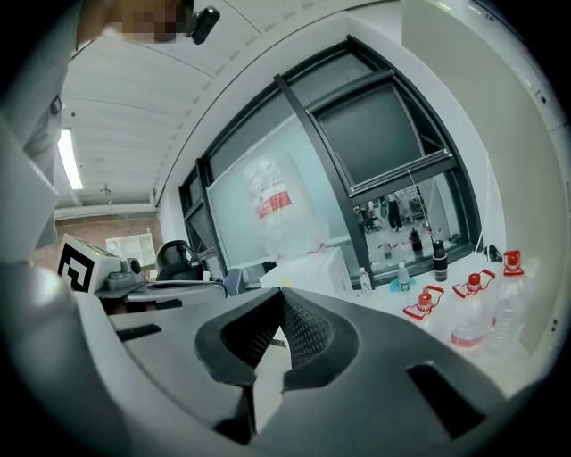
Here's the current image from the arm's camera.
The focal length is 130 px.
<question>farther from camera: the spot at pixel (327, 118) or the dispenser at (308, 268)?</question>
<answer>The spot at pixel (327, 118)</answer>
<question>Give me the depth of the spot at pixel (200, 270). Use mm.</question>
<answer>About 824 mm</answer>
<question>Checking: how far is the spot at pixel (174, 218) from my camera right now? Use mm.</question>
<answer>About 2266 mm</answer>
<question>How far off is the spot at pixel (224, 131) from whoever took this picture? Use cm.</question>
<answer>About 162.8 cm</answer>
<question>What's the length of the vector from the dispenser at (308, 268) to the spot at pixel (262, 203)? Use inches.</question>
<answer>About 11.9 in</answer>
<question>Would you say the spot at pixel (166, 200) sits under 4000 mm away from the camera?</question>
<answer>Yes</answer>
